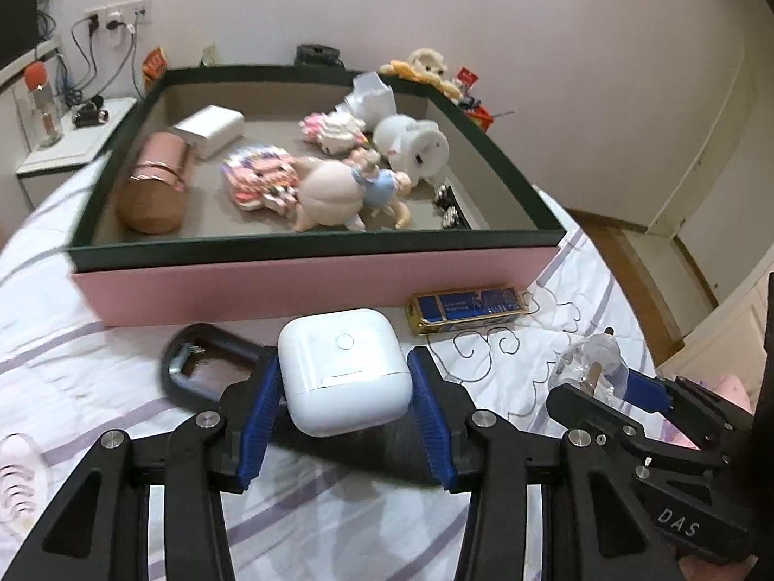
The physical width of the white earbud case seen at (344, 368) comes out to 0.040 m.
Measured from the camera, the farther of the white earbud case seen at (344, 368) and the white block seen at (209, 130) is the white block.
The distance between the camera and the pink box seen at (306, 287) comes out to 0.158 m.
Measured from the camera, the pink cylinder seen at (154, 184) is 0.162 m away.
